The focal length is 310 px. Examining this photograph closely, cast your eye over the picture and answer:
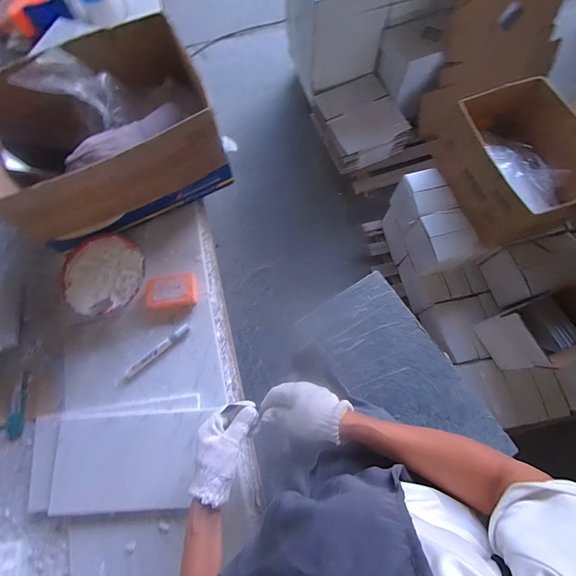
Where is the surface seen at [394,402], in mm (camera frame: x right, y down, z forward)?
(246, 264, 709)

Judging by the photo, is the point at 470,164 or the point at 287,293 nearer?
the point at 470,164

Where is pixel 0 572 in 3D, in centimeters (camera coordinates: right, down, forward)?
(-46.4, 45.9, 49.4)

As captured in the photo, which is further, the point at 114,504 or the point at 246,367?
the point at 246,367

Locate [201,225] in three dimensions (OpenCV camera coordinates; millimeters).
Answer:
(-196, -141, 692)

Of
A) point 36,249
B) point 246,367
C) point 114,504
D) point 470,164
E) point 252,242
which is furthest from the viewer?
point 252,242

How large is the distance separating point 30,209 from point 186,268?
0.277 metres

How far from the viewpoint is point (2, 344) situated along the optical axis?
604mm

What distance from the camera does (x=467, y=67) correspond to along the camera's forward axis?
1420 mm

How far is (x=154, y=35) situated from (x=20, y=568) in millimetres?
1003

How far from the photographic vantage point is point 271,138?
1708 mm

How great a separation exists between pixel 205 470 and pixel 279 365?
38.32 inches

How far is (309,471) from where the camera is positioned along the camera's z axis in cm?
41.3

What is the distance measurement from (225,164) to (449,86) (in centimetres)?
141.6

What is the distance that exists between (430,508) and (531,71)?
6.223 feet

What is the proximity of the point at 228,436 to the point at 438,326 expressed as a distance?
1020 mm

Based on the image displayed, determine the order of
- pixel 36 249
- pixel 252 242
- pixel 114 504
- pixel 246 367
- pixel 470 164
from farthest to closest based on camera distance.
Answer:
1. pixel 252 242
2. pixel 246 367
3. pixel 470 164
4. pixel 36 249
5. pixel 114 504

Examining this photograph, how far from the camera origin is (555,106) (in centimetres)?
92.3

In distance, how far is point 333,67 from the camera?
1.420 metres

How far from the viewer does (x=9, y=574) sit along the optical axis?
19.75 inches

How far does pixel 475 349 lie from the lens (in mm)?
1081

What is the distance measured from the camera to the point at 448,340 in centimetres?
116.1

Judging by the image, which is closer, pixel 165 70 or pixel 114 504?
pixel 114 504
